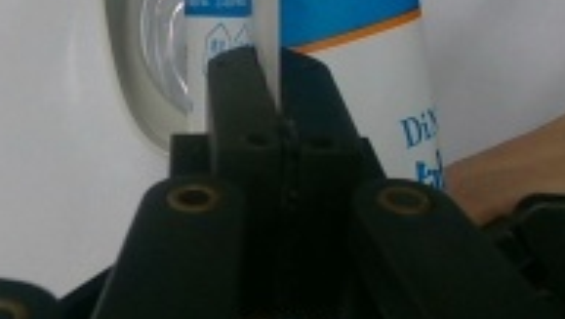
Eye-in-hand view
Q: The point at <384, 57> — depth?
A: 0.139 meters.
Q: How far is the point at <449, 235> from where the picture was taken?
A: 0.075 meters.
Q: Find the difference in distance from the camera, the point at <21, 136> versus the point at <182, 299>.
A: 0.191 meters.
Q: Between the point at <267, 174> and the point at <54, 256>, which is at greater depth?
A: The point at <54, 256>.
